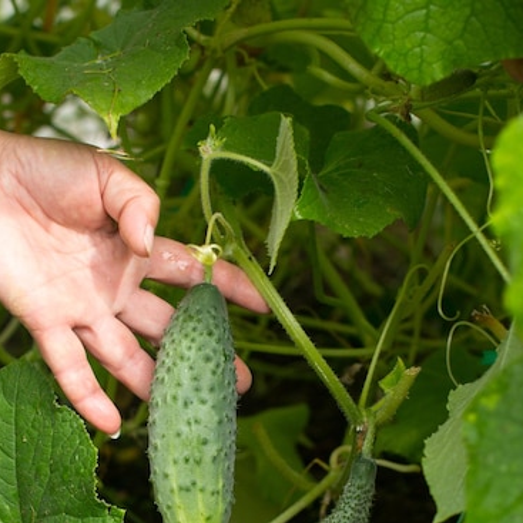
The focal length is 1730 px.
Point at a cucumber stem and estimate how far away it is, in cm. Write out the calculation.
Position in the image: (297, 334)
Endpoints: (234, 244), (359, 423)
Size in pixels = √((359 - 234)² + (423 - 244)²) = 218 px
True size ≈ 8.6 cm
Depth = focal length × true size / size in pixels = 1730 × 8.6 / 218 = 68.2 cm
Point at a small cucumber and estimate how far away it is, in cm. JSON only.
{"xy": [194, 422], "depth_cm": 65.5}
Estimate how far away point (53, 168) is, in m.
0.710
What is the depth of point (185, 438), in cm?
65.5
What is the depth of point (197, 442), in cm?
65.4
